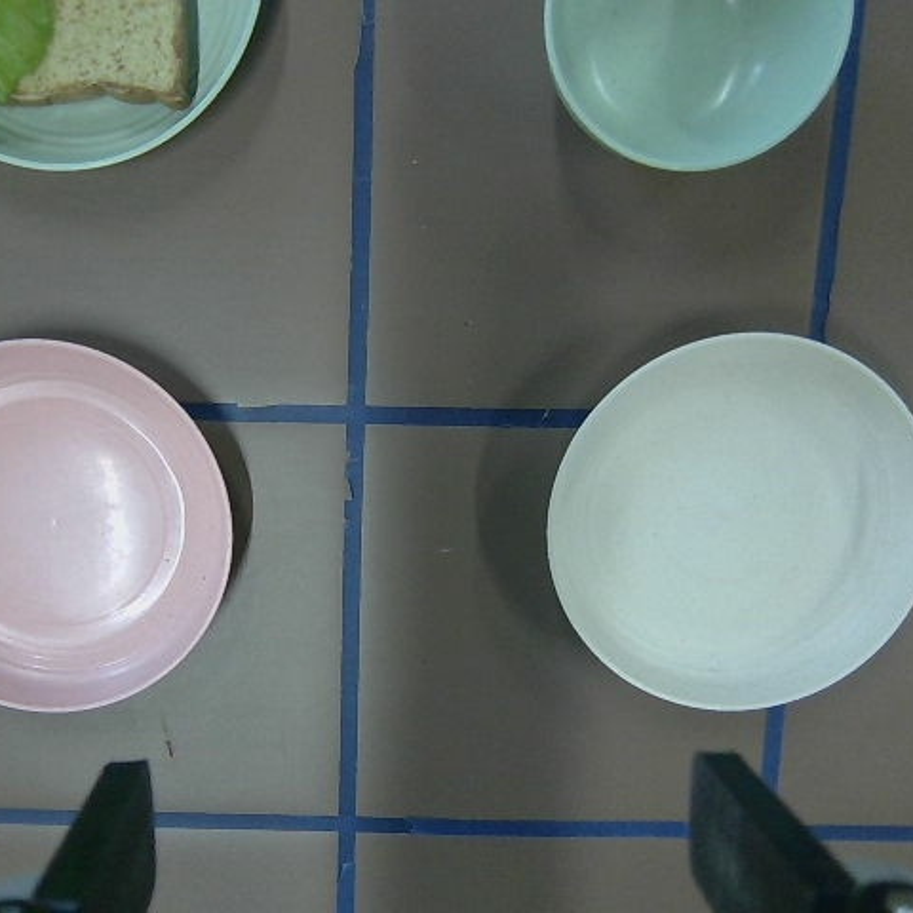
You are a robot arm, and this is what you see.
**Question:** If the left half of the photo were blacked out, could you still see the cream plate at pixel column 742, row 520?
**Answer:** yes

**Question:** Pushing the pink plate at pixel column 42, row 524 leftward: does that bring it nearer the image centre?
**Answer:** no

